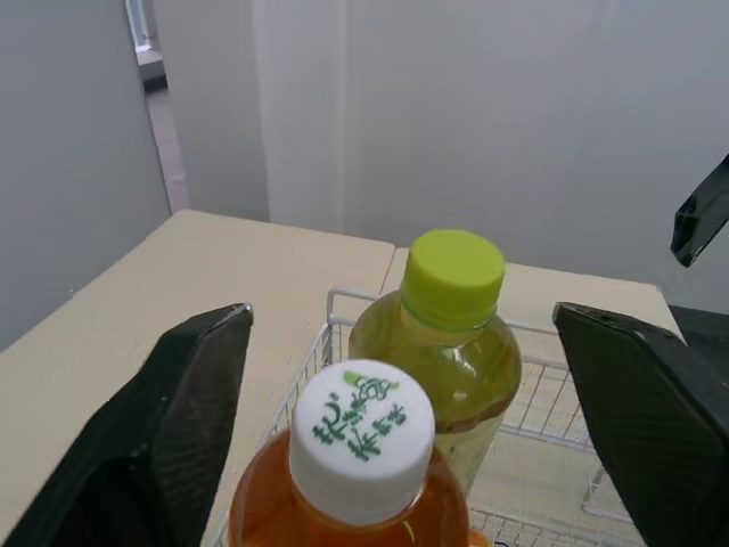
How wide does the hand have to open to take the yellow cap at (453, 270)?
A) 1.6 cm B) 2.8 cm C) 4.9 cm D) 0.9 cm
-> B
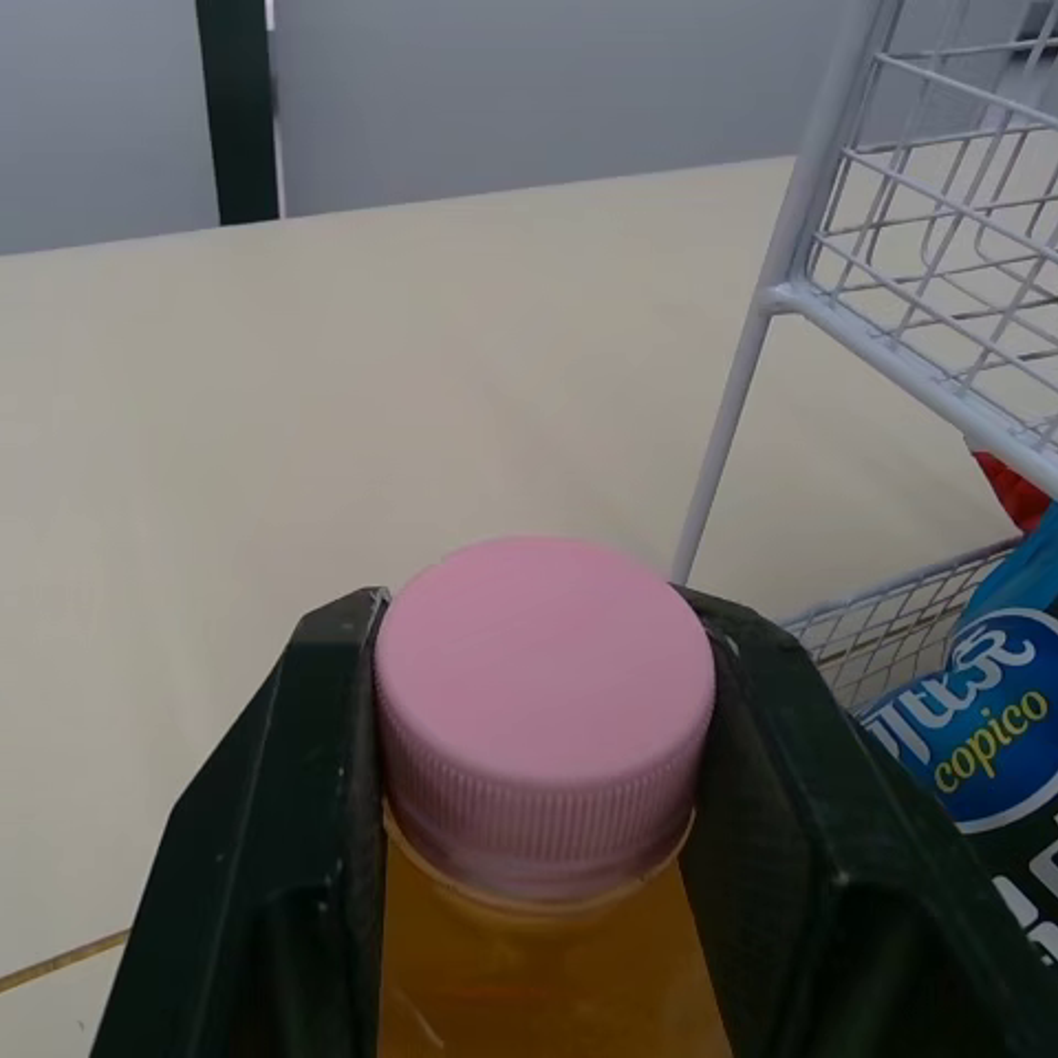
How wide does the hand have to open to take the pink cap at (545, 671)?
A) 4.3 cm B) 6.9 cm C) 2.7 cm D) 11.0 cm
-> C
